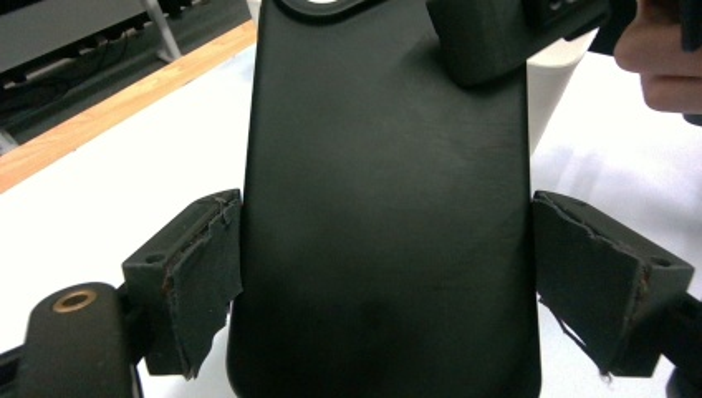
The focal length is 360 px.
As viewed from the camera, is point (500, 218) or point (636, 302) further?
point (500, 218)

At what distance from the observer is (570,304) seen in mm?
76

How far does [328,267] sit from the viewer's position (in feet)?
0.296

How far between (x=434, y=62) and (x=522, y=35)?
0.022 meters

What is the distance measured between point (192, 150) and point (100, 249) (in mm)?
112

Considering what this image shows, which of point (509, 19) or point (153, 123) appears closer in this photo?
point (509, 19)

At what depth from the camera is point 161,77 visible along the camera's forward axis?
45.4 cm

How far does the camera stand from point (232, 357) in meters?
0.092

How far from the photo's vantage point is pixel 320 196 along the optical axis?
0.092 m

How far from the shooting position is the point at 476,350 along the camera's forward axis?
0.084 metres

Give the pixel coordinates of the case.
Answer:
(384, 206)

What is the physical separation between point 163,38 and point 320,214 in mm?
1864

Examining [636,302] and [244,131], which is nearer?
[636,302]

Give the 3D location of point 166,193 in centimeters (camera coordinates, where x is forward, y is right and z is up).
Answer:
(29.4, -15.2, 0.5)

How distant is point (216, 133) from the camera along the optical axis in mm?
340

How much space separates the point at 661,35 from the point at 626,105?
24.8cm

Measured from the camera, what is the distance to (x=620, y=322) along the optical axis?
0.064 m

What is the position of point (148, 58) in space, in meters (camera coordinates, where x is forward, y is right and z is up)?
(1.754, -0.998, 0.691)
